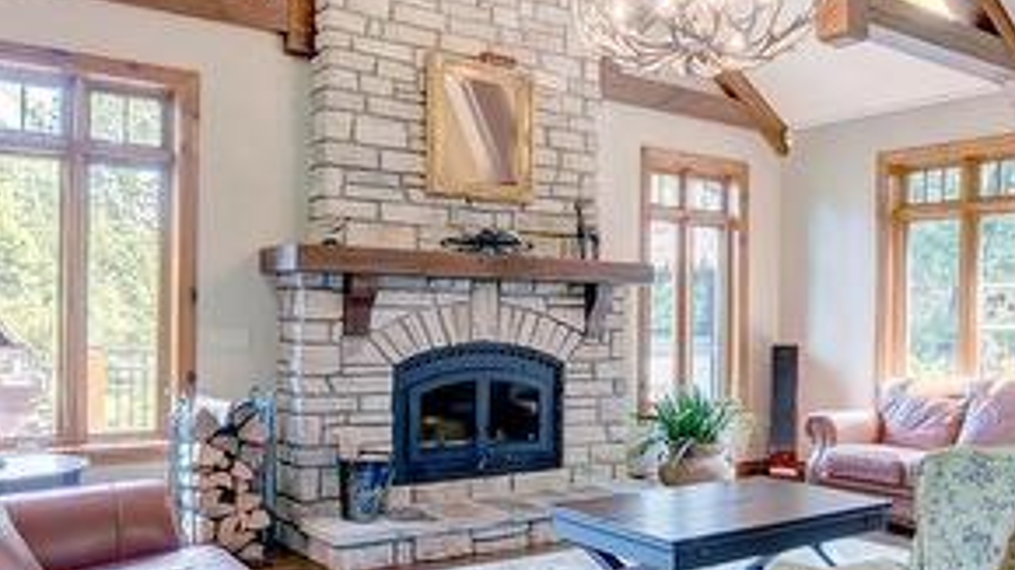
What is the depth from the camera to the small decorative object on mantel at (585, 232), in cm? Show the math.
Edges: (580, 198), (593, 259)
Physical size across the view ≈ 41.5 cm
Size in pixels = sqrt((593 - 580)^2 + (259 - 198)^2) = 62 px
Focal length ≈ 990 px
Distance from the camera = focal length * physical size / size in pixels = 990 * 41.5 / 62 = 662.7 cm
